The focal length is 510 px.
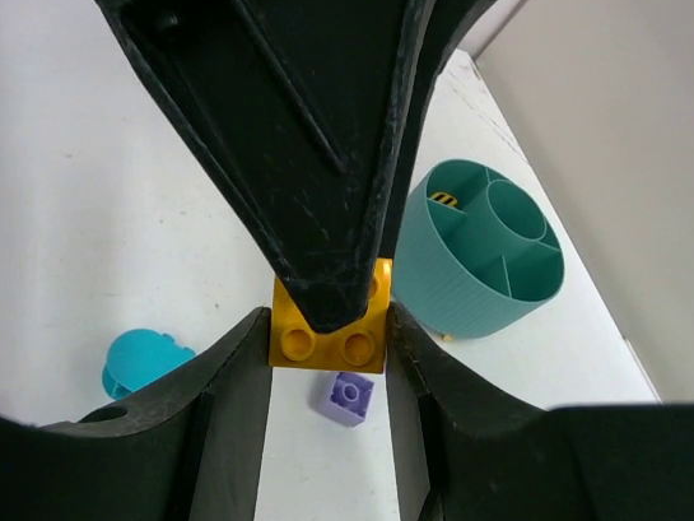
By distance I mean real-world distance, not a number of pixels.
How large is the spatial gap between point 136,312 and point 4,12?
1.000ft

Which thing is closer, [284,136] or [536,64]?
[284,136]

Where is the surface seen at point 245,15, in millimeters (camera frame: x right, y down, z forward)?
(-20, -47, 96)

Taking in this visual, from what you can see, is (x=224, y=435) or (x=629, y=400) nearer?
(x=224, y=435)

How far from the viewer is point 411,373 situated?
0.304 ft

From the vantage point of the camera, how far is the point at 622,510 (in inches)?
1.19

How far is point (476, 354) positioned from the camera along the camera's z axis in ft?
1.542

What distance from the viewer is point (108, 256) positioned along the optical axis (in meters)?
0.354

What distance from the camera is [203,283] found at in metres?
0.378

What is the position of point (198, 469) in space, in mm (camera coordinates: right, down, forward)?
(-21, 30, 72)

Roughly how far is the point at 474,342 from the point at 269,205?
1.332ft

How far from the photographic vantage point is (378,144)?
0.103 m

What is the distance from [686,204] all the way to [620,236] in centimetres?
8.5

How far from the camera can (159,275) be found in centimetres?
36.4

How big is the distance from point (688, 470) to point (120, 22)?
10.4 cm

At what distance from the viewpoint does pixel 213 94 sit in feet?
0.329

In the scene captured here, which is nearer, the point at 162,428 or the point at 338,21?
the point at 162,428

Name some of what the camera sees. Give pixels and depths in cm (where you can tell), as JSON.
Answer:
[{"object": "yellow lego", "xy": [326, 340]}, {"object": "dish", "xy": [479, 280]}, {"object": "small purple brick", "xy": [347, 398], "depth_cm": 36.5}]
